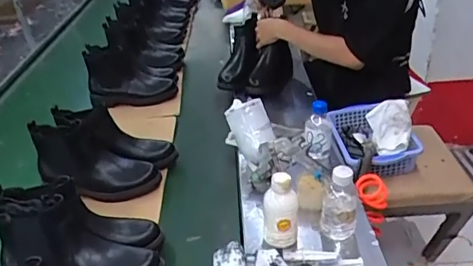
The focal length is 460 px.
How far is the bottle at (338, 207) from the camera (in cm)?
77.3
